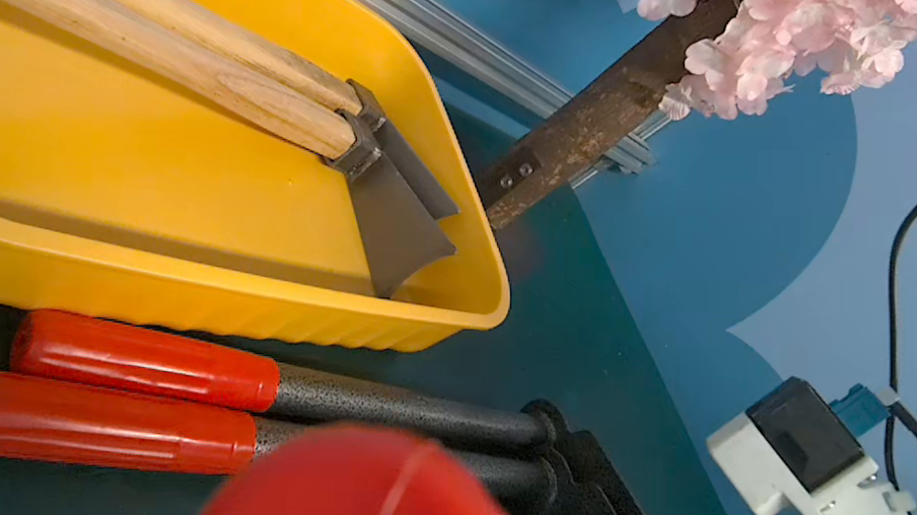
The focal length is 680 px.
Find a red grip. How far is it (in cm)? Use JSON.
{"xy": [81, 349], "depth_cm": 25.6}
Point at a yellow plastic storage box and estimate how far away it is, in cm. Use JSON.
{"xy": [41, 179], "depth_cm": 30.3}
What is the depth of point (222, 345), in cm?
30.4
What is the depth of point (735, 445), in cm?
25.7
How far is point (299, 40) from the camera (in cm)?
48.5
